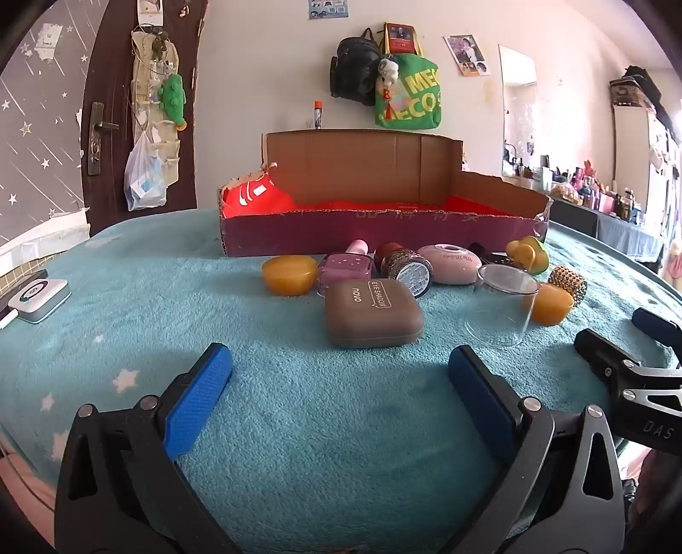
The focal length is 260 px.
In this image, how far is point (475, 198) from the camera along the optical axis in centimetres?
39.2

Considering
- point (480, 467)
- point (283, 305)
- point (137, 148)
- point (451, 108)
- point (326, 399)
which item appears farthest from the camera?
point (451, 108)

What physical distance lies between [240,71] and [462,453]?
157.8 cm

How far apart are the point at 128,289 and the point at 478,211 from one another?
1.517ft

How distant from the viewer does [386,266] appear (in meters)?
0.174

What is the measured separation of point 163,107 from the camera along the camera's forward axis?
0.772m

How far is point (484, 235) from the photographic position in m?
0.236

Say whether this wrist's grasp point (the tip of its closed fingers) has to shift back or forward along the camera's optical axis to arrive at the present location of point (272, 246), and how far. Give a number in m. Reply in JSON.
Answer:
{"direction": "forward", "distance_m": 0.097}

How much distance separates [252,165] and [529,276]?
4.515ft

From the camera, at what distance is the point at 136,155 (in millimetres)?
698

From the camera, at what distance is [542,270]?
0.187 m

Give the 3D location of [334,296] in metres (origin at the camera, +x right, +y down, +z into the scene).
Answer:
(-0.002, 0.013, 0.133)

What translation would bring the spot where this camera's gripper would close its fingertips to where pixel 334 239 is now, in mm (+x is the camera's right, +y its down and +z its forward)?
(-3, -63, 97)

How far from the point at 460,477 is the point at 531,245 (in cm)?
21.1

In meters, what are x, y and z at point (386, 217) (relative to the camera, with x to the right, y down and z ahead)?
(0.040, -0.046, 0.215)

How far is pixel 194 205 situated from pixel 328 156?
46.68 inches

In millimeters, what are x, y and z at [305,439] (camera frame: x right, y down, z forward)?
(-11, 56, 75)

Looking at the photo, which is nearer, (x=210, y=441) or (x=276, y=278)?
(x=210, y=441)

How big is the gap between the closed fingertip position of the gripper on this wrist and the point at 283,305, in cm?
4.5

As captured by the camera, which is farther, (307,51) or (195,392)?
(307,51)

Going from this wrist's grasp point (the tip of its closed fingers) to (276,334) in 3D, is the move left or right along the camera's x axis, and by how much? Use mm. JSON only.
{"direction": "left", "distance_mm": 32}

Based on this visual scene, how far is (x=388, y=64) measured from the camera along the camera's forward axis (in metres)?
0.845

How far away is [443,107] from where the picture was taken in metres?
1.106

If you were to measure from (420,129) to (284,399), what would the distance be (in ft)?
4.222

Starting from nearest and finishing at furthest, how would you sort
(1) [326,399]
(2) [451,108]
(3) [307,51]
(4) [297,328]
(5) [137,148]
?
1. (1) [326,399]
2. (4) [297,328]
3. (5) [137,148]
4. (3) [307,51]
5. (2) [451,108]

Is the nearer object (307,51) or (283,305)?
(283,305)

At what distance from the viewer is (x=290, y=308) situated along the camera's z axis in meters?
0.154
